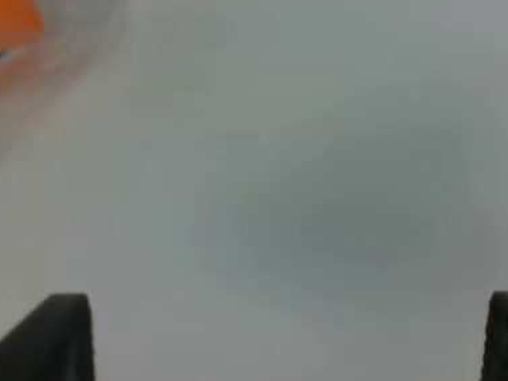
the bag at (77, 20) depth (from camera):
51.6 cm
sideways move to the bag at (77, 20):
left: 11.7 cm
